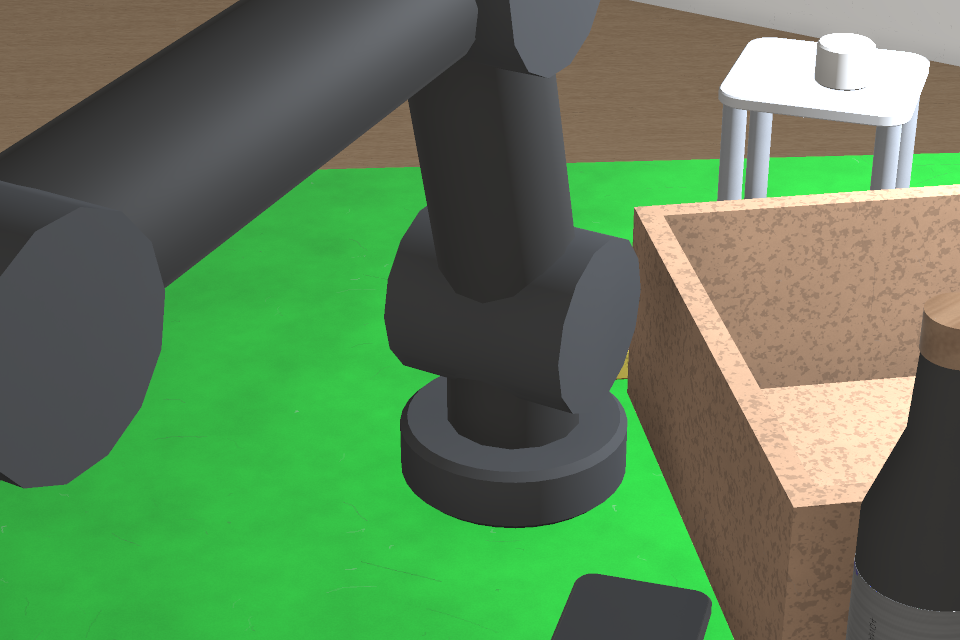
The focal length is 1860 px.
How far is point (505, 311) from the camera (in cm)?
92.4
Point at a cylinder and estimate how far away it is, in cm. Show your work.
Pixel: (844, 61)
Edges: (816, 59), (873, 64)
Size in the image = sqrt((873 - 816)^2 + (64 - 59)^2) = 57 px
True size: about 3.5 cm
Distance = focal length * true size / size in the image = 1860 * 3.5 / 57 = 114.2 cm
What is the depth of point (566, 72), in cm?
352.6
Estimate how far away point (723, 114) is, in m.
1.179
